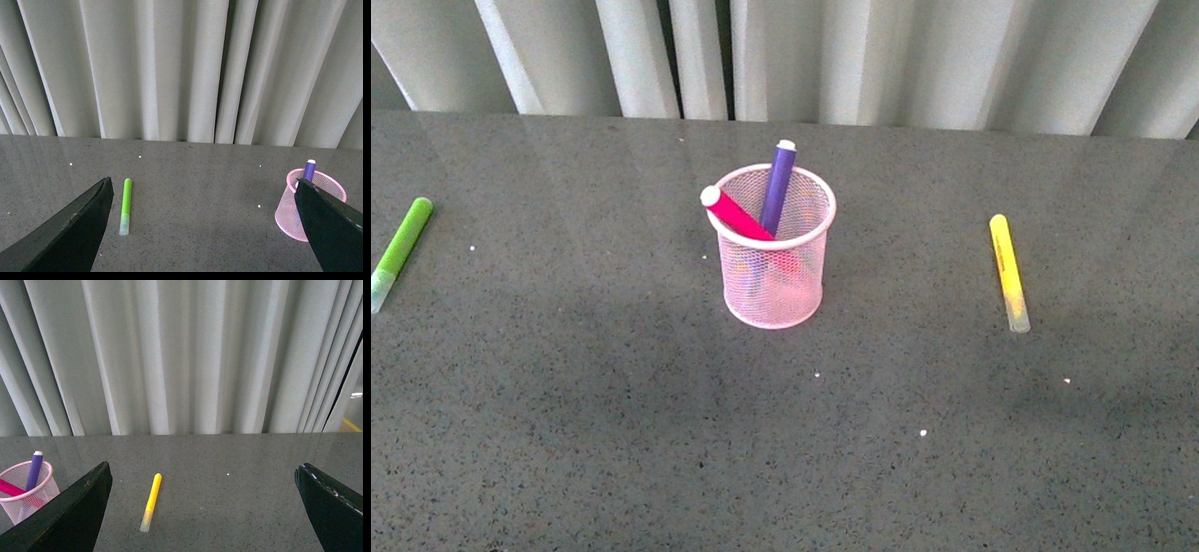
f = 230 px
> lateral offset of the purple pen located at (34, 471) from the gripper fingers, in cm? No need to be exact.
It comes to 27 centimetres to the left.
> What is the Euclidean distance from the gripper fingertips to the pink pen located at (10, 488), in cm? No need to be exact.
The gap is 40 centimetres.
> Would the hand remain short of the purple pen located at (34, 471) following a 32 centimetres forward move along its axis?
No
